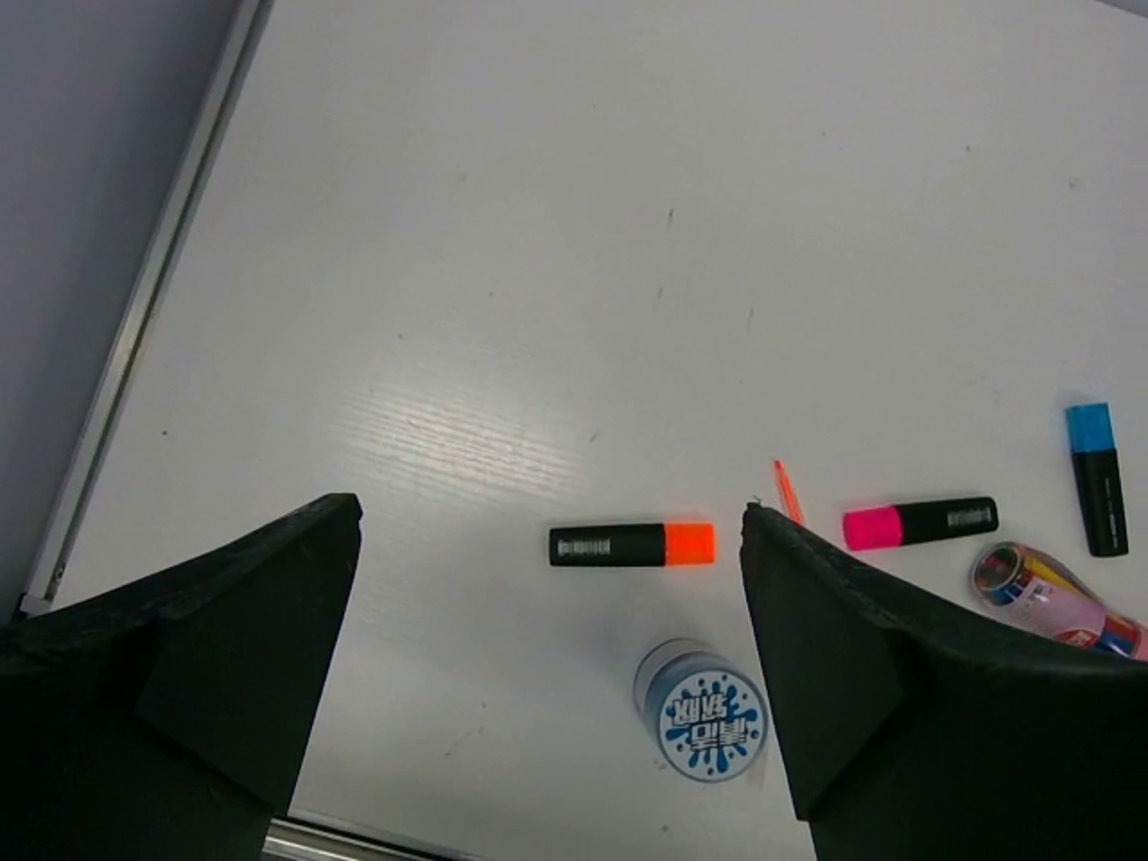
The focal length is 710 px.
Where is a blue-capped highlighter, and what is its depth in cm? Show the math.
Pixel: (1089, 422)
Edges: (1087, 404), (1108, 557)
Size in pixels = sqrt((1108 - 1087)**2 + (557 - 404)**2) = 154 px
True size ~ 10.5 cm
Distance from the camera = focal length * true size / size in pixels = 710 * 10.5 / 154 = 48.4 cm
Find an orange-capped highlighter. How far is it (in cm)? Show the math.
Pixel: (639, 546)
Edges: (549, 548), (714, 543)
Size in pixels = sqrt((714 - 549)**2 + (548 - 543)**2) = 165 px
True size ~ 10.4 cm
Distance from the camera = focal length * true size / size in pixels = 710 * 10.4 / 165 = 44.8 cm
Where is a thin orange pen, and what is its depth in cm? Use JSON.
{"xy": [779, 470], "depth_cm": 46.8}
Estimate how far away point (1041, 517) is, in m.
0.481
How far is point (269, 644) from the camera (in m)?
0.109
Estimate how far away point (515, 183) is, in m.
0.469
